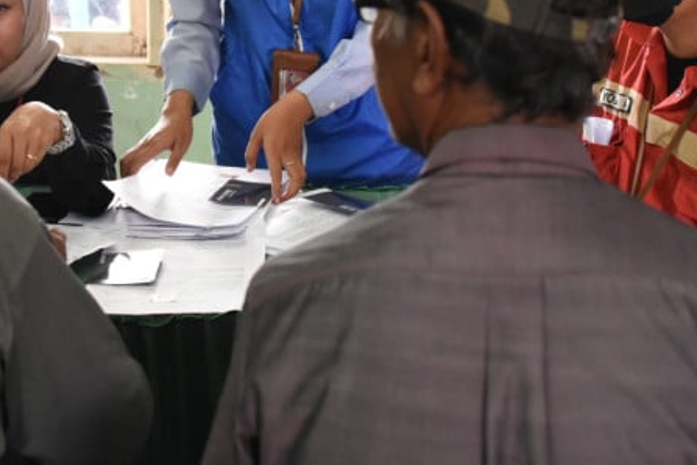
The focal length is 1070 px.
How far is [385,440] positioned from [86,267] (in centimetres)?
93

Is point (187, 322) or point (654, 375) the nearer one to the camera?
point (654, 375)

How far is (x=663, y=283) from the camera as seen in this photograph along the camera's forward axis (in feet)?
2.80

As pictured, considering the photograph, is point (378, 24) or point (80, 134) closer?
point (378, 24)

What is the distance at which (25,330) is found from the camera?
1.11 metres

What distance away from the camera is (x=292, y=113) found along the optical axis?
1.91 meters

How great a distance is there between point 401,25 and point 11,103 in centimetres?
142

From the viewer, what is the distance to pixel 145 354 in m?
1.58

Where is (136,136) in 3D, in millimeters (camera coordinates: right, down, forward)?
(-772, -352, 3874)

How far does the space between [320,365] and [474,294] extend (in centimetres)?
14

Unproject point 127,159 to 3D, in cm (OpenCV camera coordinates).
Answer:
(-41, -14, 200)

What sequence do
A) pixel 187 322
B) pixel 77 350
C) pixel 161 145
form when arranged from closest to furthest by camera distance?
pixel 77 350, pixel 187 322, pixel 161 145

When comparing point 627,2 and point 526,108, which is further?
point 627,2

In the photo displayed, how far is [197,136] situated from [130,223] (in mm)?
1969

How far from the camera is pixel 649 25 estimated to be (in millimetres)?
1662

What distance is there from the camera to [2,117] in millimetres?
2144

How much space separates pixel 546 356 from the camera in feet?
2.77

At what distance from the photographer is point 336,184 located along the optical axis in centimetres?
213

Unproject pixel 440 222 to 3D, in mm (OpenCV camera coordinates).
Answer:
(75, -9, 871)

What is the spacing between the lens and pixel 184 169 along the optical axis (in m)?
2.23

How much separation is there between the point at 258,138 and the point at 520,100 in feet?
3.38

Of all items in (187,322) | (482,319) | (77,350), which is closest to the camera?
(482,319)

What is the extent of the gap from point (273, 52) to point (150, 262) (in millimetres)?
737
